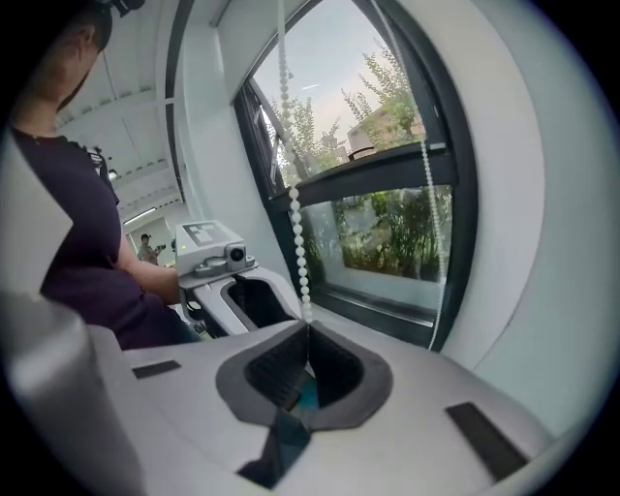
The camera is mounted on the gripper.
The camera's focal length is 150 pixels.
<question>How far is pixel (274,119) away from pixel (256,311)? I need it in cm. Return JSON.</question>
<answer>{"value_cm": 89.4}</answer>
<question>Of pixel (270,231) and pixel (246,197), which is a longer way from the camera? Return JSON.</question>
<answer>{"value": "pixel (270,231)"}</answer>
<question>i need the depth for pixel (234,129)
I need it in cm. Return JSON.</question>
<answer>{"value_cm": 54.8}</answer>
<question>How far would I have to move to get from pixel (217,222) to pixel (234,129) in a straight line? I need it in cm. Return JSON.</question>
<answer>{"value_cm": 69.3}</answer>
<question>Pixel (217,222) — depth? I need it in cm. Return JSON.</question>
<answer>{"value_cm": 19.8}</answer>
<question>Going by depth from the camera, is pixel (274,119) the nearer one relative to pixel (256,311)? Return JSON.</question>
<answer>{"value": false}</answer>
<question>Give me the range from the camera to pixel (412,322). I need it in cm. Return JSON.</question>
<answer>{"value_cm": 51.9}</answer>
